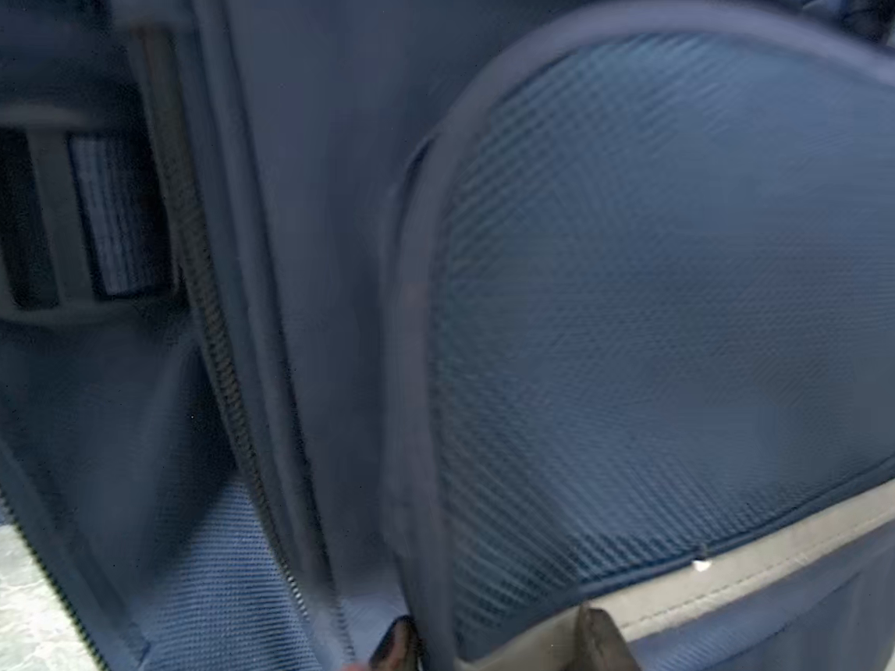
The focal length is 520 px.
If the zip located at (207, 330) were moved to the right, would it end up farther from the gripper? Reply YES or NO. NO
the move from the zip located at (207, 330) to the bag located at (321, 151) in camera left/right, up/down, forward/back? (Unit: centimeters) Right 2.0 cm / up 2.5 cm / back 0.5 cm
